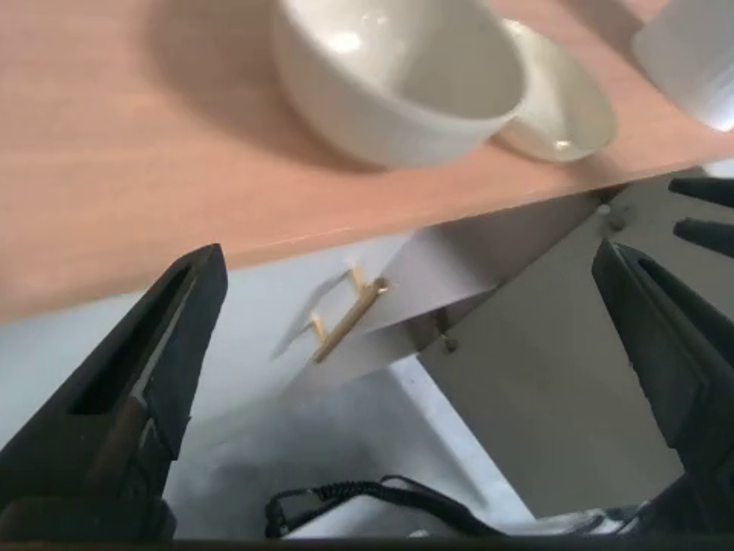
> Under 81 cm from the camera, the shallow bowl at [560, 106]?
yes
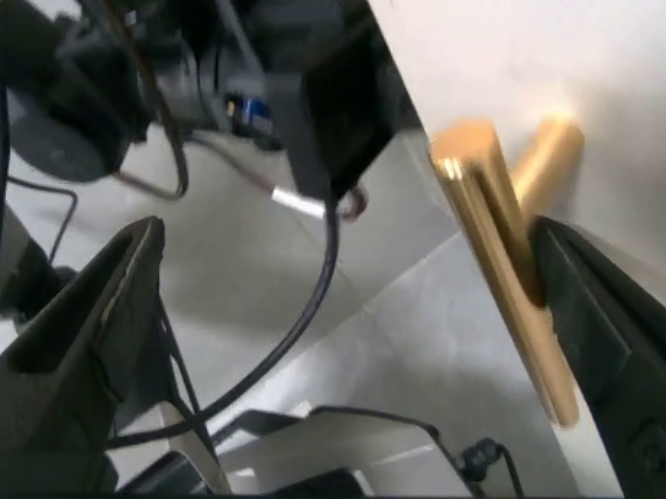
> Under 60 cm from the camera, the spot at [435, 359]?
no
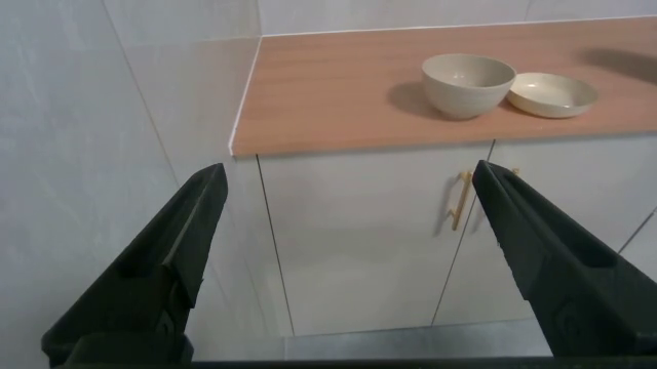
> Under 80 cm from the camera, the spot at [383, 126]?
yes
